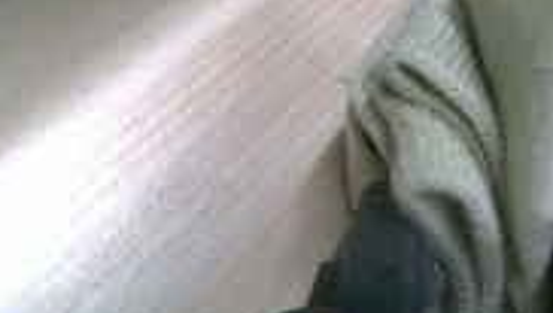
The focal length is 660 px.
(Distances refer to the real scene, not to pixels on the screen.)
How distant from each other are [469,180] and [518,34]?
20 mm

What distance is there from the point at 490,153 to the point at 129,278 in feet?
0.171

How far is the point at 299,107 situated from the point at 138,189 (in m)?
0.033

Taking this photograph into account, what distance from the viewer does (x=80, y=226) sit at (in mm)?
97

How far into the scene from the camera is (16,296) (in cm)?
9.0

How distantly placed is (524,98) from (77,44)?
0.067 metres

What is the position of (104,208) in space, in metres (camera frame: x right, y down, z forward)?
(-0.023, 0.007, 0.099)

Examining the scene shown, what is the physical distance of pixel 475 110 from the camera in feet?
0.276

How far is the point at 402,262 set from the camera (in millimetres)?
76

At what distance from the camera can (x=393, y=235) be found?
0.269 ft

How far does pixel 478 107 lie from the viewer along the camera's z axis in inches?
3.32

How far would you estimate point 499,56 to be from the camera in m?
0.084

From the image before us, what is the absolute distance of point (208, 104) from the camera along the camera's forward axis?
0.371 feet

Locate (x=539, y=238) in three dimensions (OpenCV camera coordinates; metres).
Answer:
(0.034, 0.011, 0.081)

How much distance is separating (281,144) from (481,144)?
0.131 feet

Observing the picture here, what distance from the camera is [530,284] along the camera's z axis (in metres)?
0.083

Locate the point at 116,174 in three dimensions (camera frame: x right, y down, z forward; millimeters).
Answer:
(-22, 3, 102)

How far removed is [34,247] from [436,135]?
0.178 ft
